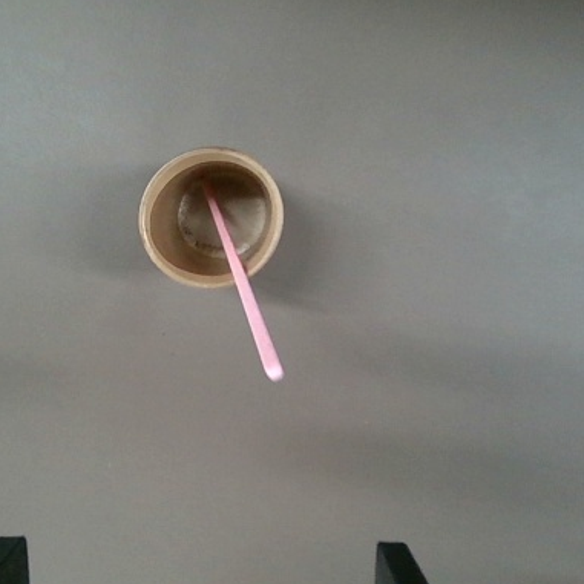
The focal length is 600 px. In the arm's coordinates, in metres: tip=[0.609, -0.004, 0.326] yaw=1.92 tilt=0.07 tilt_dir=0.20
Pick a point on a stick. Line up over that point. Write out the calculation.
Stick: at (241, 279)
Spot straight below the gripper: (232, 335)
Gap right in the image ≈ 0.010 m
Gap up in the image ≈ 0.058 m
Image right, in the arm's axes = (cos(yaw), sin(yaw)) = (cos(1.92), sin(1.92)) = (-0.342, 0.940)
Image up, in the arm's axes = (-sin(yaw), cos(yaw)) = (-0.940, -0.342)
Move = gap right × image right + gap up × image up = 0.010 × (-0.342, 0.940) + 0.058 × (-0.940, -0.342) = (-0.058, -0.010) m
New position = tip + move = (0.609, -0.004) + (-0.058, -0.010) = (0.551, -0.014) m
Length of the move = √((-0.058)² + (-0.010)²) = 0.059 m
Lined up to begin with (within 0.02 m)? 0.059 ≥ 0.02, so no
